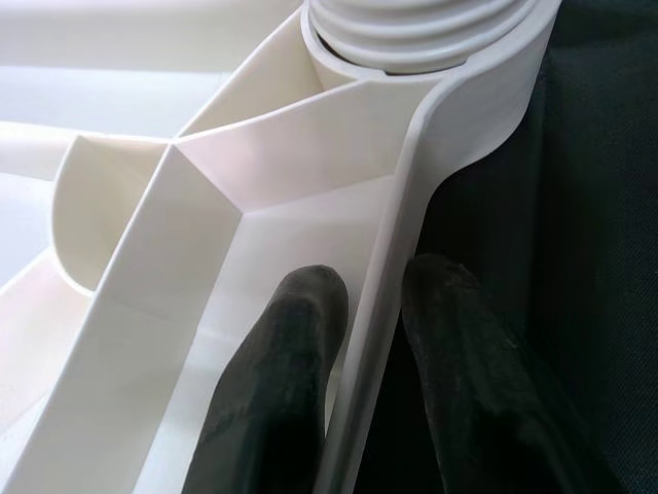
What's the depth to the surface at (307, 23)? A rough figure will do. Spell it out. One hundred thirteen millimetres
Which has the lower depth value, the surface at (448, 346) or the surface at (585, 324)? The surface at (448, 346)
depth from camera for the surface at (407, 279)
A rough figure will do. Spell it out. Ninety-three millimetres
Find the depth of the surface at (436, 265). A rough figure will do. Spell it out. Eighty-eight millimetres
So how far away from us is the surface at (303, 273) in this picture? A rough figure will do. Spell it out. Ninety-five millimetres
